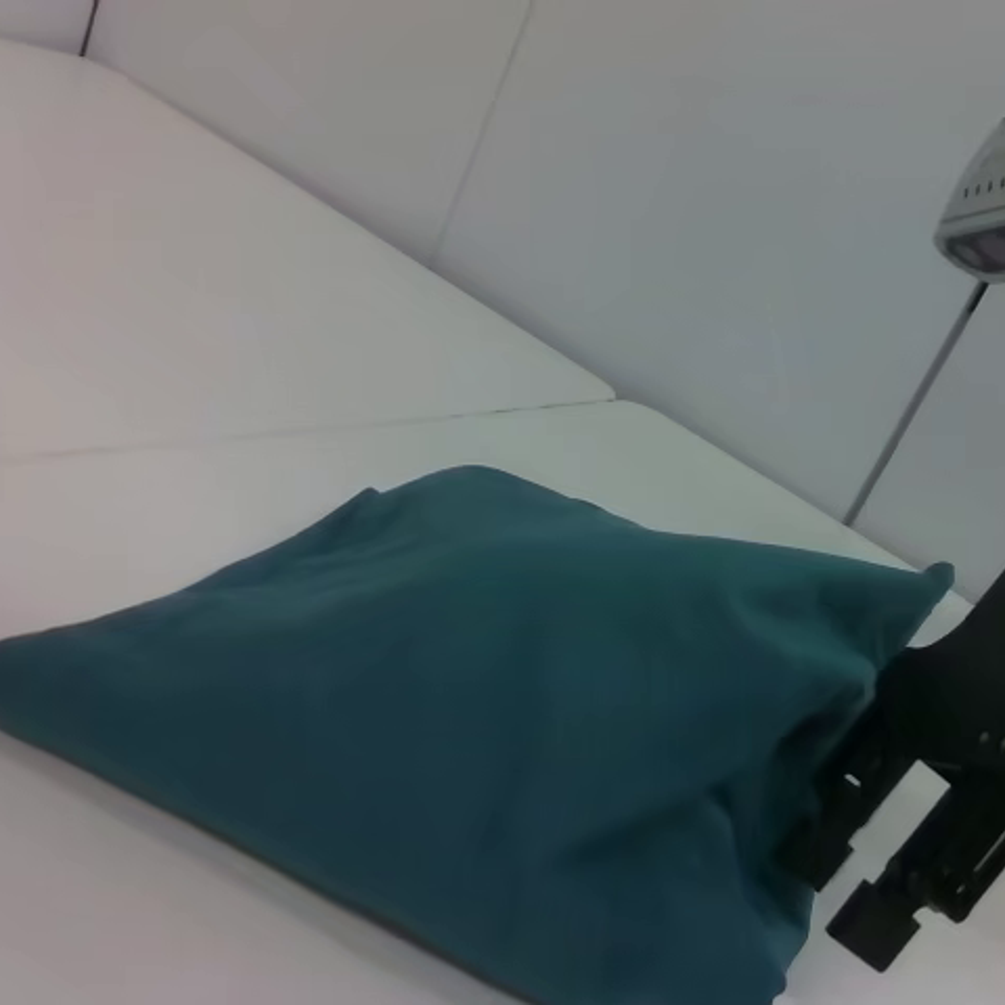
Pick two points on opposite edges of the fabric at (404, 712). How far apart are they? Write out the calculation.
Physical span ~ 23.7 cm
Edge pixels: (38, 634), (811, 800)
Span in the image = sqrt((811 - 38)**2 + (800 - 634)**2) = 791 px
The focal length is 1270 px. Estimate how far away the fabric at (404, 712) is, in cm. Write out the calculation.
Distance = focal length * physical span / span in the image = 1270 * 23.7 / 791 = 38.1 cm
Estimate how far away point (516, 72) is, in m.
0.940
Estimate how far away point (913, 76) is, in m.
0.799
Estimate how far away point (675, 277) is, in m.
0.902
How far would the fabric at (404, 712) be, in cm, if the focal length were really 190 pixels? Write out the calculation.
Distance = focal length * physical span / span in the image = 190 * 23.7 / 791 = 5.7 cm
